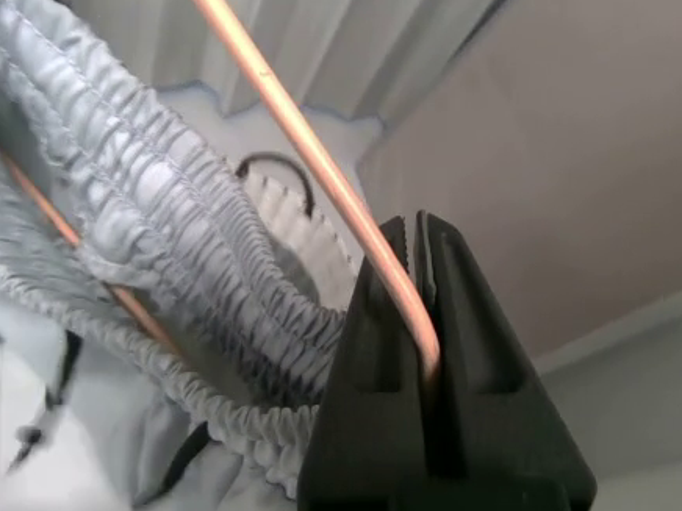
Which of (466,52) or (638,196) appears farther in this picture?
(466,52)

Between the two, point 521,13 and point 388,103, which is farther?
point 388,103

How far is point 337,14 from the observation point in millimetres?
1331

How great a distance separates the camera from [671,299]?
866 millimetres

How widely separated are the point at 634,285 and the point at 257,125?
3.657ft

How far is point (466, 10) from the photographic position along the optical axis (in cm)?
140.0

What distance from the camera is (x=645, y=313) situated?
90.4 cm

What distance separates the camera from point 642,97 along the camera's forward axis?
2.974ft

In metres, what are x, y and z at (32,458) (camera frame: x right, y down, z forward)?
(-0.551, 0.364, 0.923)

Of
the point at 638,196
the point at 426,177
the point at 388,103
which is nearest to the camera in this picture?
the point at 638,196

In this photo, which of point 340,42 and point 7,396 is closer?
point 7,396

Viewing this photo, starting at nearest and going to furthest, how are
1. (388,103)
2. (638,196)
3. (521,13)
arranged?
1. (638,196)
2. (521,13)
3. (388,103)

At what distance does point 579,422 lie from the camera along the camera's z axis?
3.354 ft

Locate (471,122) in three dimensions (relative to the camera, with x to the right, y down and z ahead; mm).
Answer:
(336, -341, 1270)

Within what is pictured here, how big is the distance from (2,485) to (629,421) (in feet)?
3.746

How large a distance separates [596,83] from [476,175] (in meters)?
0.357

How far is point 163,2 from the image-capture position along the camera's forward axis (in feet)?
3.947

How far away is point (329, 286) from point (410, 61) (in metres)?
0.945

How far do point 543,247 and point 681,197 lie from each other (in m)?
0.296

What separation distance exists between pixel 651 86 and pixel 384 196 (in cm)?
81.1

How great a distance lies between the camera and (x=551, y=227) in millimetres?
1073

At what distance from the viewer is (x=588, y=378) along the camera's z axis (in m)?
1.008

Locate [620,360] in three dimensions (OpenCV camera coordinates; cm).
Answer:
(54.6, 20.5, 95.2)
